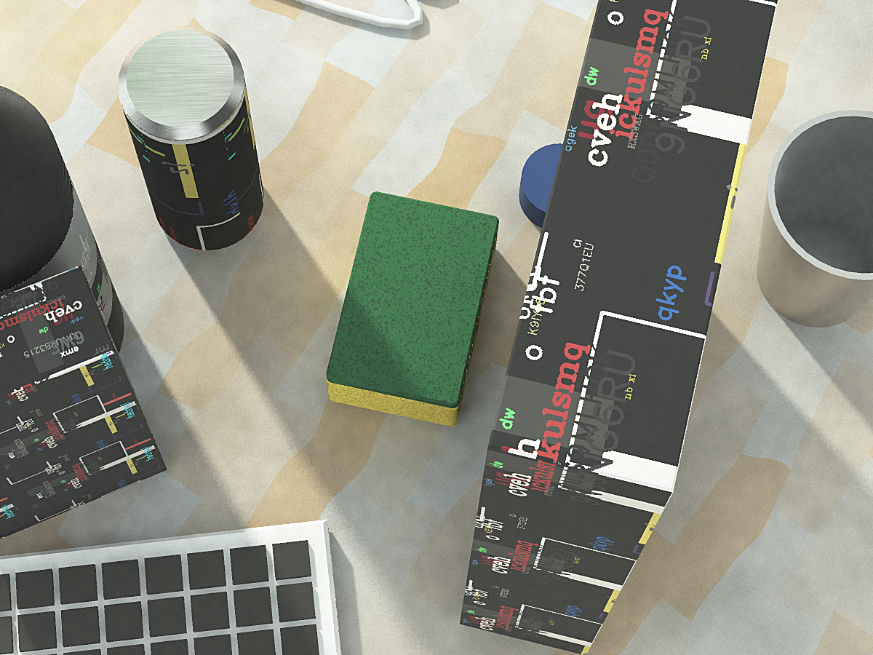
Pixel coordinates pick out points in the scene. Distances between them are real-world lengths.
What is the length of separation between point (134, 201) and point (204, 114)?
14.3 centimetres

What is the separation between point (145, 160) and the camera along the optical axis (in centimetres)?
84.4

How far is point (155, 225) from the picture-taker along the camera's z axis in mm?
932

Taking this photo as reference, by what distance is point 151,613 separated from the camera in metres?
0.853

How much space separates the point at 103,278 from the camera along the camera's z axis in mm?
851

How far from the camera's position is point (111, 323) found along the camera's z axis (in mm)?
881

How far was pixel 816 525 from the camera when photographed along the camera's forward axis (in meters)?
0.889

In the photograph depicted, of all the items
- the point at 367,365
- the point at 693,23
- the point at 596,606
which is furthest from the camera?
the point at 367,365

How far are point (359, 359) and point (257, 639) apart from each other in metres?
0.132

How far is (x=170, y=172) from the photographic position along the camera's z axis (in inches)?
33.04

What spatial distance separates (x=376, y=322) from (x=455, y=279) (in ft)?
0.136

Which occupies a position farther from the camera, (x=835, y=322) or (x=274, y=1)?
(x=274, y=1)

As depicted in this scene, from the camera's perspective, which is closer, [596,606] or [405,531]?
[596,606]

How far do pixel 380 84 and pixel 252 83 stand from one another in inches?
2.49

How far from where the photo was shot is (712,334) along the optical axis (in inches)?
36.17

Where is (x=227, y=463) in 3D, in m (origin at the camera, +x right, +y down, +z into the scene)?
(-0.097, 0.063, 0.894)

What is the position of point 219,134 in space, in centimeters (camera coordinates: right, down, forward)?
(-9.1, -8.1, 81.3)

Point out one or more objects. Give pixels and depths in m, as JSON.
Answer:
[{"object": "can", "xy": [193, 136], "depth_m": 0.805}, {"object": "sponge", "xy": [412, 308], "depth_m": 0.882}]
